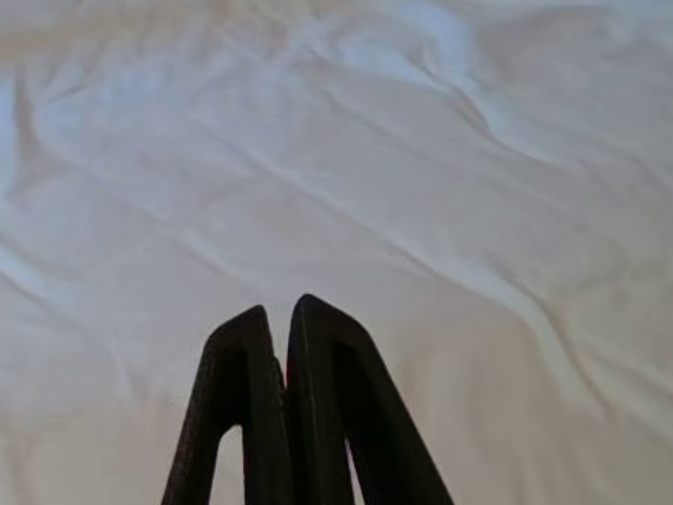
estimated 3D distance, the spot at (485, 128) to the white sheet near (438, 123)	4 cm
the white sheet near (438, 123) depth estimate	83 cm
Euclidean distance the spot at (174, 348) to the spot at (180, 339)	1 cm
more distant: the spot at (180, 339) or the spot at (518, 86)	the spot at (518, 86)
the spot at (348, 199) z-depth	73 cm
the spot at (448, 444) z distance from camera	54 cm
